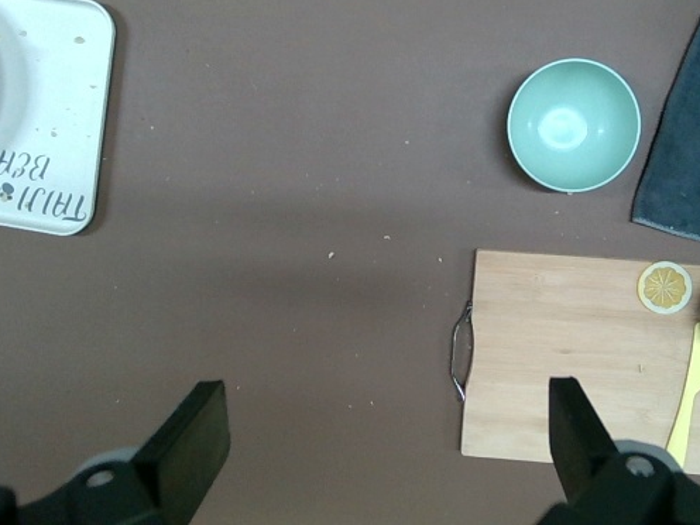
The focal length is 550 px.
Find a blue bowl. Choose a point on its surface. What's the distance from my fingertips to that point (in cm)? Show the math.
Where the fingertips would meet: pixel (389, 387), depth ≈ 16.4 cm
Blue bowl: pixel (573, 122), depth ≈ 58.1 cm
Forward = object depth - fingertip depth = 58.1 - 16.4 = 41.7 cm
Right of the fingertips ≈ 16.9 cm
Down from the fingertips ≈ -13.0 cm
Distance = sqrt(forward^2 + right^2 + down^2) = sqrt(41.7^2 + 16.9^2 + (-13.0)^2) = 46.8 cm
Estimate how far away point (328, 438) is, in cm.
62.9
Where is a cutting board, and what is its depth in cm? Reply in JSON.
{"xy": [552, 316], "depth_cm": 59.8}
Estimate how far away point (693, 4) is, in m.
0.582
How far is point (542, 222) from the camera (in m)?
0.604
